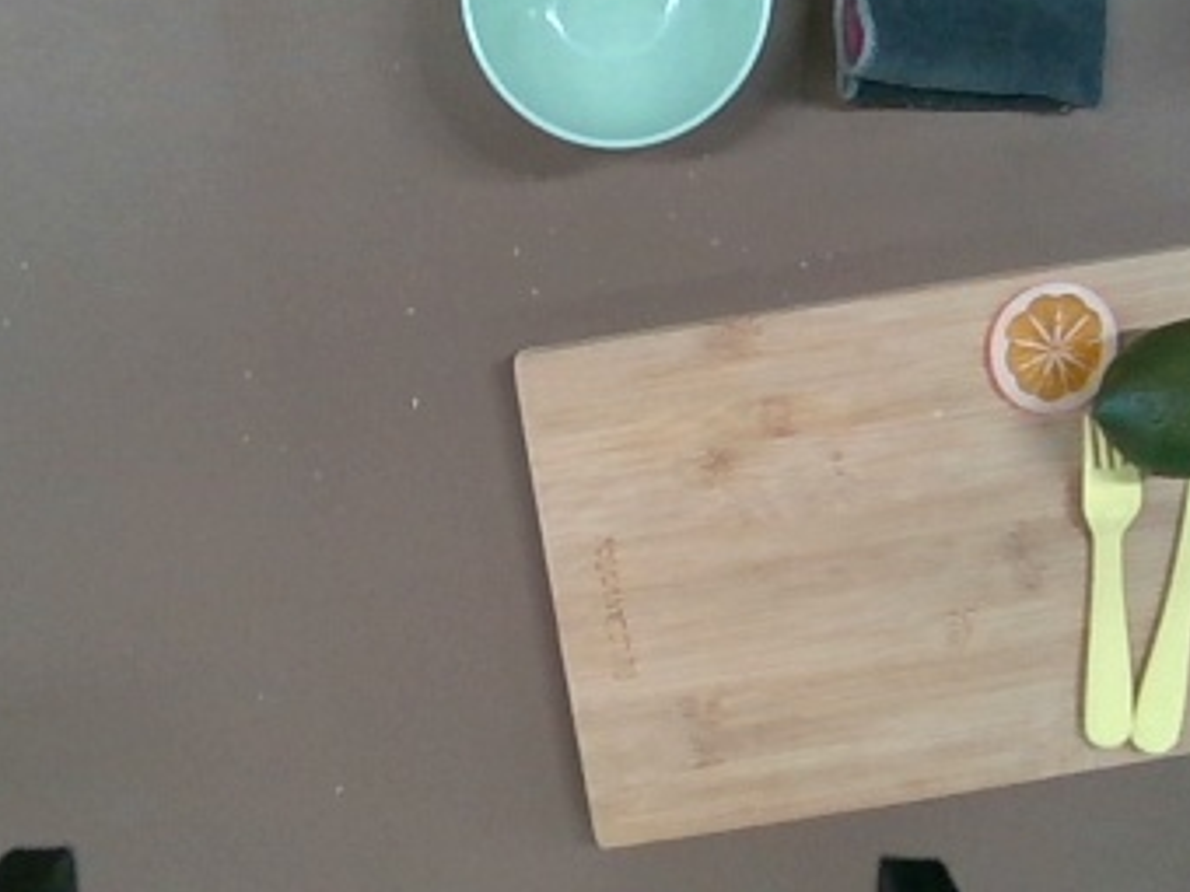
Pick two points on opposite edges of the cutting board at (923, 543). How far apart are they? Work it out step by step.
Physical size: about 23.7 cm
Opposite edges: (883, 296), (963, 790)
Apparent size = sqrt((963 - 883)^2 + (790 - 296)^2) = 500 px
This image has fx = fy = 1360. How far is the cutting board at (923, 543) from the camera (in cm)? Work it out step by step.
Depth = focal length * physical size / apparent size = 1360 * 23.7 / 500 = 64.5 cm
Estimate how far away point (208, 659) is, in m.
0.625
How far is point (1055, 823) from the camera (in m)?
0.649
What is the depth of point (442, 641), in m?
0.626
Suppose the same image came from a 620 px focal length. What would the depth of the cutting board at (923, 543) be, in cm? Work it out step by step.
Depth = focal length * physical size / apparent size = 620 * 23.7 / 500 = 29.4 cm
